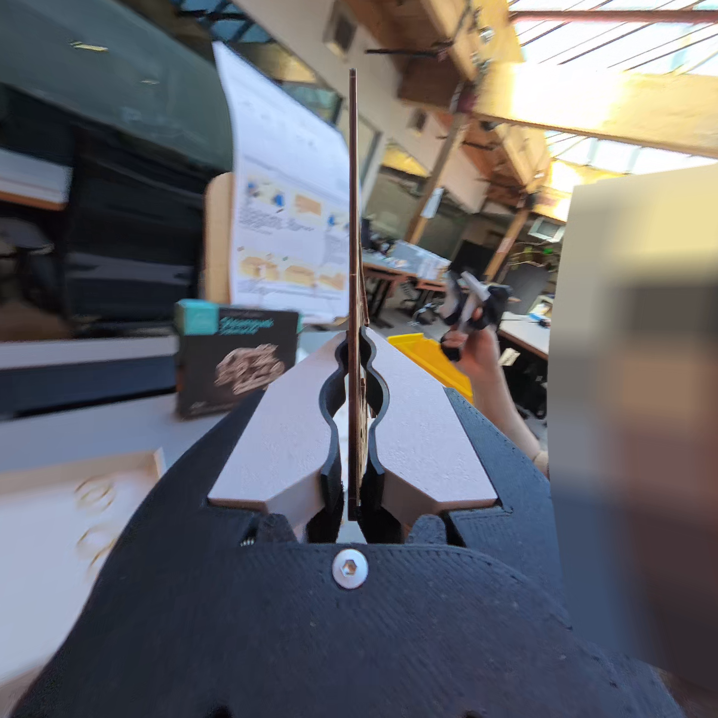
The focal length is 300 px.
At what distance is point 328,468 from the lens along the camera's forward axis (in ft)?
0.234

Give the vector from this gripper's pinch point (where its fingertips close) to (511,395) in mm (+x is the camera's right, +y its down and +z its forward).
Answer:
(1190, 298, 2193)

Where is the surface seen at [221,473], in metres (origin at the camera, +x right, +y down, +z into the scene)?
(-0.032, 0.027, 0.070)

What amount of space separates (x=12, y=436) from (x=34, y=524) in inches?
4.96

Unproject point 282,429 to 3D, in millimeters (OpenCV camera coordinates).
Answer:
(-21, 19, 81)

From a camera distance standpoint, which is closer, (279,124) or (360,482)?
(360,482)

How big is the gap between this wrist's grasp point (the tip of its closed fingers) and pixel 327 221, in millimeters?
532

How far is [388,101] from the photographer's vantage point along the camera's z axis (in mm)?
4784

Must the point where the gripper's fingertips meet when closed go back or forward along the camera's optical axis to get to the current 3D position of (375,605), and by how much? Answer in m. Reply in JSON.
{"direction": "back", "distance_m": 0.107}

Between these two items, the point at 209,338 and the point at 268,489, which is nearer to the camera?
the point at 268,489

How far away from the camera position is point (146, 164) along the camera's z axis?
95.1 cm

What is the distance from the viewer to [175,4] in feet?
9.337

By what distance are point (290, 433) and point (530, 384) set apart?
238.7 cm

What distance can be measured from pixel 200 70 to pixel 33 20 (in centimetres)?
123.7

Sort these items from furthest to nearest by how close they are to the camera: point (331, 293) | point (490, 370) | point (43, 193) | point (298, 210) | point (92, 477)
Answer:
point (43, 193) > point (331, 293) > point (298, 210) > point (490, 370) > point (92, 477)

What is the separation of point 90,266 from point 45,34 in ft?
10.153

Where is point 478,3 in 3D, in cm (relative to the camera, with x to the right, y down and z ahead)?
(134.1, -398.5, 338.1)

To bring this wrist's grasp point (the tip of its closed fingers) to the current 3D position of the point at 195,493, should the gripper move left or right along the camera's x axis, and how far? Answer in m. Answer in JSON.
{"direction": "left", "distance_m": 0.035}

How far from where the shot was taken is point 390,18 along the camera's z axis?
3.962 m

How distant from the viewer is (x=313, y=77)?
12.899 feet

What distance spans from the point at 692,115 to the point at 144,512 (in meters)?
5.128

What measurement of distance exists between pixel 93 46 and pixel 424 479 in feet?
14.382

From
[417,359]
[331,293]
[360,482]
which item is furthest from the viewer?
[417,359]

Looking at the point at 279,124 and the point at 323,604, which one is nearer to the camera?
the point at 323,604

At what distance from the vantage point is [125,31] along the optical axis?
8.812 feet

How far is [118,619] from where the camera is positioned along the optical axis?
4.8 cm

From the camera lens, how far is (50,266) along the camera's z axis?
1.056 metres
